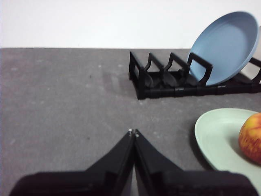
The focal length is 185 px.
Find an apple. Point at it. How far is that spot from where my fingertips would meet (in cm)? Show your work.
Where the fingertips would meet: pixel (133, 135), depth ~ 13.3 cm
Apple: pixel (250, 137), depth ~ 26.5 cm
Forward = object depth - fingertip depth = 26.5 - 13.3 = 13.2 cm
Right of the fingertips ~ 16.6 cm
Down from the fingertips ~ 2.9 cm
Total distance = sqrt(forward**2 + right**2 + down**2) = sqrt(13.2**2 + 16.6**2 + 2.9**2) = 21.4 cm
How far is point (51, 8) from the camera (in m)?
0.67
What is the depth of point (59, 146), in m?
0.29
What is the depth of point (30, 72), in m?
0.51
